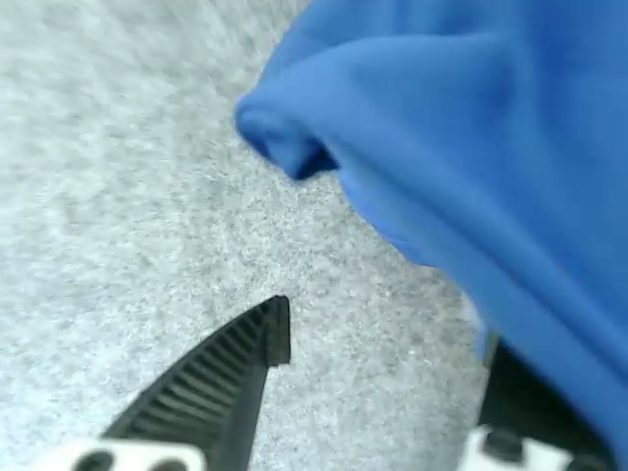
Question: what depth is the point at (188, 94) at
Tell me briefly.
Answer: The point at (188, 94) sits about 192 mm away.

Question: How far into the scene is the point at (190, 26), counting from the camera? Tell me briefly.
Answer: 184 mm.

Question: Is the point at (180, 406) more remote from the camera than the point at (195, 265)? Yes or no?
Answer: No.

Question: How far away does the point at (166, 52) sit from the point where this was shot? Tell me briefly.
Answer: 186 mm from the camera.

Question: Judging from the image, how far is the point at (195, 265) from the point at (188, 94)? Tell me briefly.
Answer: Approximately 80 mm.

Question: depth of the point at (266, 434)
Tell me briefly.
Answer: Somewhere near 258 mm.

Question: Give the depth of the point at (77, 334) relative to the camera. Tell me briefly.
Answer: 236 mm or so.

